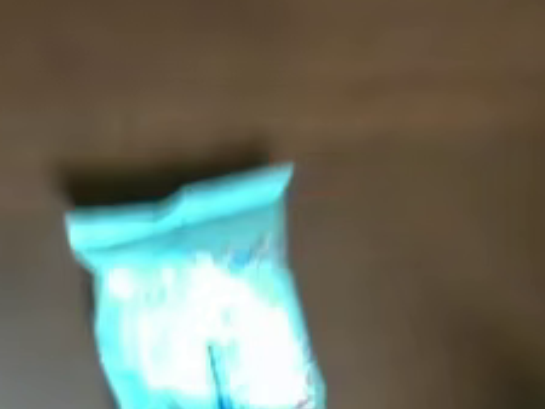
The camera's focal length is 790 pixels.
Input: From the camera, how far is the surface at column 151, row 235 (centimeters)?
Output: 27
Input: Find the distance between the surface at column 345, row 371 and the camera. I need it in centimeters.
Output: 33
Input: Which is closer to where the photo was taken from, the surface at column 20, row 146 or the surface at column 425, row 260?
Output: surface at column 20, row 146
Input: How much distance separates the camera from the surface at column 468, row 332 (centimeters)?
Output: 36
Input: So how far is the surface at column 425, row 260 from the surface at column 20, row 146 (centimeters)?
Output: 18
